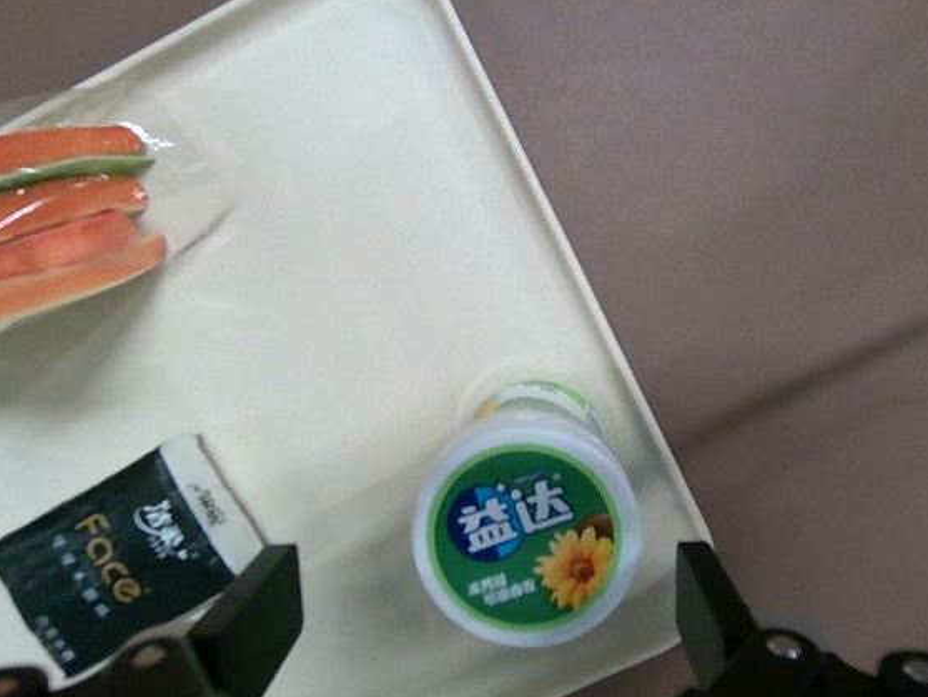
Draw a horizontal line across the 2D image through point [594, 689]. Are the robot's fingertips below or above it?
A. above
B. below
A
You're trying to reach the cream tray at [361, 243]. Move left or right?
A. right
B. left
B
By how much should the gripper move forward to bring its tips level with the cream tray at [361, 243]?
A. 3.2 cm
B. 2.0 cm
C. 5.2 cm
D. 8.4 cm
D
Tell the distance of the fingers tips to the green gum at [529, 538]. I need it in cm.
1.1 cm
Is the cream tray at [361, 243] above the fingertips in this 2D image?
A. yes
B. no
A
